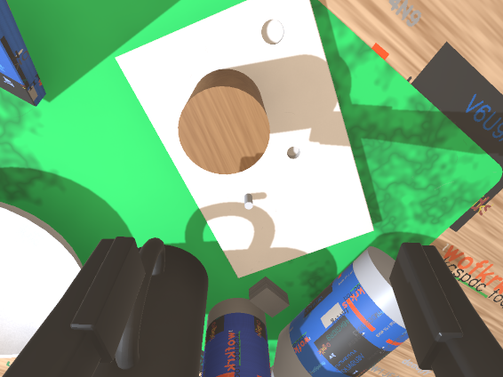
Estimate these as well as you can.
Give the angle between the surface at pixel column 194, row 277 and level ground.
90 degrees
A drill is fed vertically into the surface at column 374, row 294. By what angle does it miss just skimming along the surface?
37 degrees
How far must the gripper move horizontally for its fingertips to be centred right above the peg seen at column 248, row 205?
1.3 in
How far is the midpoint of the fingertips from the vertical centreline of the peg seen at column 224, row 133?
1.1 in
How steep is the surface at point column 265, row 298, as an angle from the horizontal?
0 degrees
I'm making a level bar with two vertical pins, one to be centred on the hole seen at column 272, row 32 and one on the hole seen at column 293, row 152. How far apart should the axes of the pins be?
2.6 in
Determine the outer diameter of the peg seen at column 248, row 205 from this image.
0.2 in
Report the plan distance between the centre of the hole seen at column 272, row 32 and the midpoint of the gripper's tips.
2.5 in
